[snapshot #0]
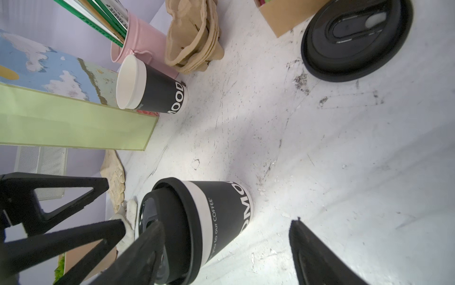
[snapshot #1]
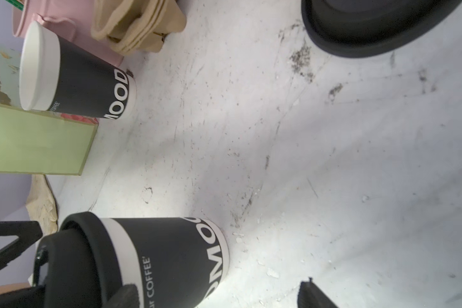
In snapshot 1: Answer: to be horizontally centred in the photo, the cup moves right.
